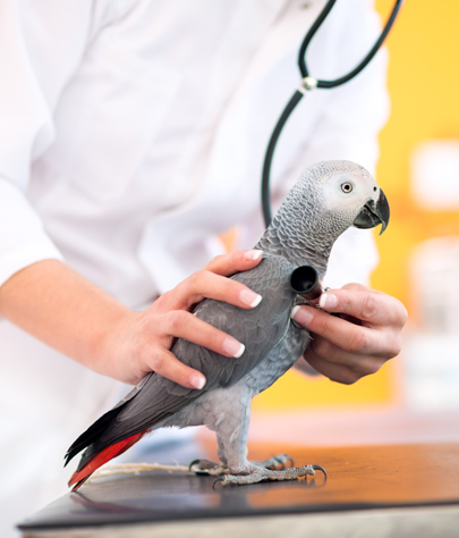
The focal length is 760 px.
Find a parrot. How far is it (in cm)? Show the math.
Pixel: (253, 328)
Endpoints: (76, 489), (366, 171)
Apparent span = sqrt((366 - 76)**2 + (489 - 171)**2) = 430 px
Physical span ~ 30.0 cm
Distance from the camera = focal length * physical span / apparent span = 760 * 30.0 / 430 = 53.0 cm
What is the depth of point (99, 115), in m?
0.722
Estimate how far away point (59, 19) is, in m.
0.647
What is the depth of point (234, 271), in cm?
53.0
